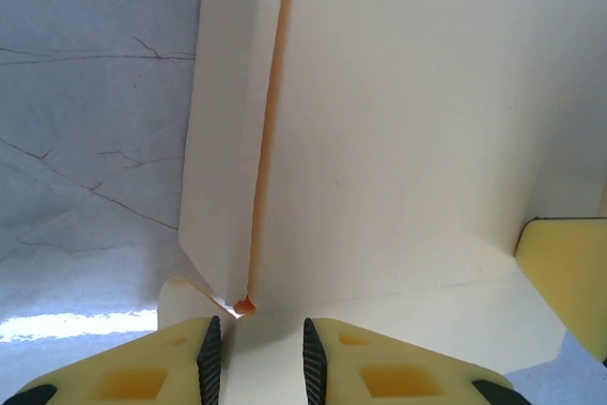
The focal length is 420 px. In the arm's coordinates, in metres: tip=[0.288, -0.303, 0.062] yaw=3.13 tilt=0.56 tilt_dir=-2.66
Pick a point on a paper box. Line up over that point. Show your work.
Paper box: at (404, 137)
Where the gripper would land: (256, 333)
Offset right in the picture ≈ 0.041 m
Offset up in the picture ≈ 0.042 m
Picture right, in the arm's axes = (cos(yaw), sin(yaw)) = (cos(3.13), sin(3.13)) = (-1.000, 0.012)
Picture up, in the arm's axes = (-sin(yaw), cos(yaw)) = (-0.012, -1.000)
Move = offset right × picture right + offset up × picture up = 0.041 × (-1.000, 0.012) + 0.042 × (-0.012, -1.000) = (-0.042, -0.042) m
Goal = tip + move = (0.288, -0.303) + (-0.042, -0.042) = (0.246, -0.345) m
Distance to move = √((-0.042)² + (-0.042)²) = 0.059 m
Lined up before moving (within 0.02 m)? 0.059 ≥ 0.02, so no
